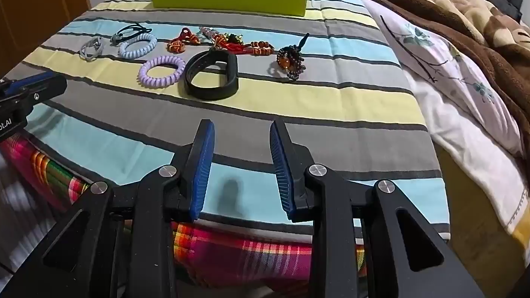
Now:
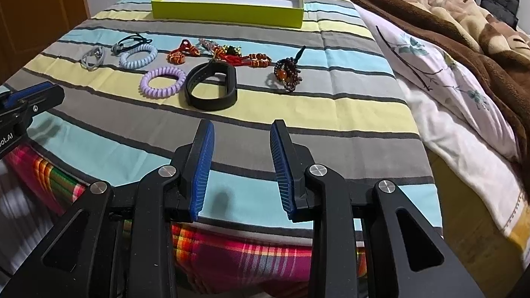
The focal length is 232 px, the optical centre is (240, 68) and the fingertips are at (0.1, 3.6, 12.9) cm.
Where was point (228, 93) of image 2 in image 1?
[228, 81]
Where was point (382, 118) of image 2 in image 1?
[388, 109]
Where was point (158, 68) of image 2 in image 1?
[157, 57]
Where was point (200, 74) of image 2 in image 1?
[200, 63]
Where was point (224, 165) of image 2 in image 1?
[224, 157]
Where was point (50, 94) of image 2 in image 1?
[52, 83]
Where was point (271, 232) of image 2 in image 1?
[272, 229]
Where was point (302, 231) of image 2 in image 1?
[305, 228]
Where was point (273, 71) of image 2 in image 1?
[275, 59]
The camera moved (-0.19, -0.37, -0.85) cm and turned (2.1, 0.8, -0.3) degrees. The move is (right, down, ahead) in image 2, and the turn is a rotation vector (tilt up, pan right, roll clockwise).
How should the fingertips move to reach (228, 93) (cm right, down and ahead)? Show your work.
In image 1: (228, 81)
Lens distortion: small
Without the rotation = (228, 81) rotated by (-2.1, -0.8, 0.3) degrees = (225, 89)
Disparity in y = 89 - 93 = -4 px, too small to triangulate
Depth by eye: about 22.2 cm
Right of the camera = (x - centre x) * depth / focal length = (228 - 240) * 22.2 / 232 = -1.1 cm
Down from the camera = (y - centre y) * depth / focal length = (93 - 68) * 22.2 / 232 = 2.4 cm
From the fingertips = (right, down, depth) - fingertips = (-1.1, 2.4, 22.2) - (0.1, 3.6, 12.9) = (-1.2, -1.2, 9.3) cm
Would closing now pinch that exact spot? no
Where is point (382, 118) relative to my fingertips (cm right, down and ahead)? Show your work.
In image 1: (388, 109)
Lens distortion: too large to triangulate
Depth by eye: about 20.1 cm
Right of the camera: about 14.5 cm
Down from the camera: about 5.1 cm
From the fingertips = (right, down, depth) - fingertips = (14.5, 5.1, 20.1) - (0.1, 3.6, 12.9) = (14.4, 1.5, 7.2) cm
Would closing now pinch that exact spot? no
